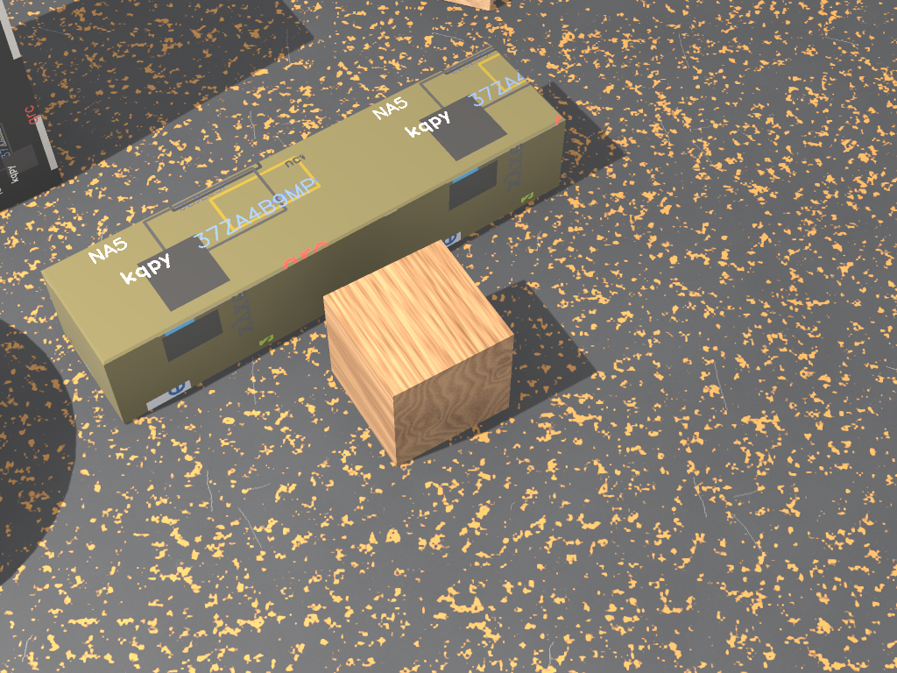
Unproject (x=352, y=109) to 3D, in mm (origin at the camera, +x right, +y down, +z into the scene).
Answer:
(-39, -91, 583)

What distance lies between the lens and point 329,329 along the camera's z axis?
0.488 metres

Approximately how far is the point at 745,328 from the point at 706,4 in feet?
0.548

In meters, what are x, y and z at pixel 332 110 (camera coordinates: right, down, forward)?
(-0.047, -0.091, 0.583)

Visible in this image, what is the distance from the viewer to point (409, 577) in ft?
1.538

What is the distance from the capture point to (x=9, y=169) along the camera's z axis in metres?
0.539

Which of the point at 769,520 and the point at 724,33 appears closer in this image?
the point at 769,520

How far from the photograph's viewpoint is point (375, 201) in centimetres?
50.6

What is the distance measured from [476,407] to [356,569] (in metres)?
0.068

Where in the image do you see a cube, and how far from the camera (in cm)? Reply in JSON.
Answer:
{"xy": [419, 351], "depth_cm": 46.4}

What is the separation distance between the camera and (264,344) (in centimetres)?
51.6

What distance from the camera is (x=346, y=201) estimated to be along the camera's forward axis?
0.506 metres

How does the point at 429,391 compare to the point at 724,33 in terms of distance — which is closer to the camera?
the point at 429,391

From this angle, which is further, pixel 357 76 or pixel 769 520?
pixel 357 76

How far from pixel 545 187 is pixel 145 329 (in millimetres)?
167

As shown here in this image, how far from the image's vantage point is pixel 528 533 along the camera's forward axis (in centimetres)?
47.8

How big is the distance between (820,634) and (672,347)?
0.378 feet

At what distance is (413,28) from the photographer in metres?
0.609
